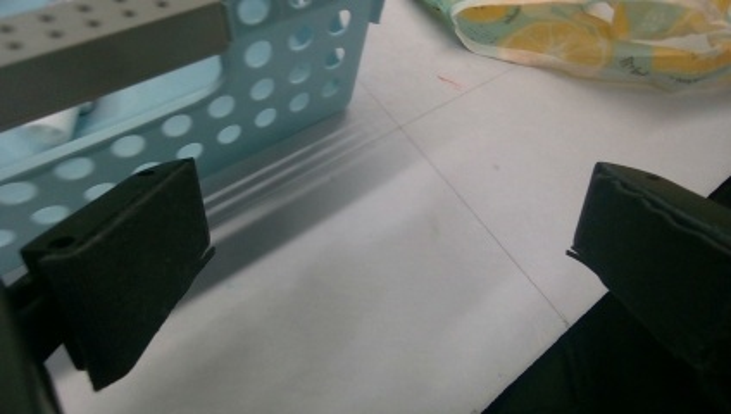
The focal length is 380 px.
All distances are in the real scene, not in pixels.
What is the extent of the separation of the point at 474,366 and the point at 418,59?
0.151 meters

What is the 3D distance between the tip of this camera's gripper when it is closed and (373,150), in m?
0.065

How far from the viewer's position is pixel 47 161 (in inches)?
3.84

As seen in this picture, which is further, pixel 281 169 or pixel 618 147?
pixel 618 147

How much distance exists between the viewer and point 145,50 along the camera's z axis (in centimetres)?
7.7

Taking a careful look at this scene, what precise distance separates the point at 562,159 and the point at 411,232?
88 mm

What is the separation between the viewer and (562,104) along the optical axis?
19.7cm

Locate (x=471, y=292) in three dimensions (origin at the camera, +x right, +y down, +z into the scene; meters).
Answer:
(0.041, 0.033, 0.145)

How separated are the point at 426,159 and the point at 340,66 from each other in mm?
56

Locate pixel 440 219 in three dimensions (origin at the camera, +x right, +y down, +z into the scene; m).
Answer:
(0.031, 0.005, 0.158)

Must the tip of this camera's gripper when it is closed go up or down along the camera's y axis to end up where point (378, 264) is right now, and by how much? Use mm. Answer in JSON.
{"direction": "down", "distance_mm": 27}

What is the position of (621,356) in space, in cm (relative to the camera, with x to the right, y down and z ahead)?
(9.5, 5.5, 13.8)

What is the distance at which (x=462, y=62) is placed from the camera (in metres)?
0.202

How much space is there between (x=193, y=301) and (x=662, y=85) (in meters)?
0.259

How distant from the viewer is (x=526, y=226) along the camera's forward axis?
16.1 centimetres

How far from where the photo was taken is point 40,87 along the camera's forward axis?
2.80 inches

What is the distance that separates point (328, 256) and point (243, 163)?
54mm

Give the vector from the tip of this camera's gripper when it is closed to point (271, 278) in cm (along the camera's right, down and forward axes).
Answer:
(-3.9, 3.1, 3.1)

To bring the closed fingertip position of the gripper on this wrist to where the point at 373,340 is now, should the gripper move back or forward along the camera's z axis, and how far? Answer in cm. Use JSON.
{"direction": "forward", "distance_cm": 2.5}

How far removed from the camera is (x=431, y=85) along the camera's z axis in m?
0.191

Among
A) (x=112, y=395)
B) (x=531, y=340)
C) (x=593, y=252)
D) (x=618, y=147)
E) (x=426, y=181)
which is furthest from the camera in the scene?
(x=618, y=147)

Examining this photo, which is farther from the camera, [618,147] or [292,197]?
[618,147]

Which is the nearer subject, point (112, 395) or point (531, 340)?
point (112, 395)

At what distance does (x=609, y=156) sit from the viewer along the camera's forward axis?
18.6 cm

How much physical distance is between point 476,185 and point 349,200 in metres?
0.058

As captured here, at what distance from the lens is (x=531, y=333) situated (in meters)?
0.141

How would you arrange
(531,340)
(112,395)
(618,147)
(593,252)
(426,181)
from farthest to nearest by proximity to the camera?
(618,147), (426,181), (531,340), (112,395), (593,252)
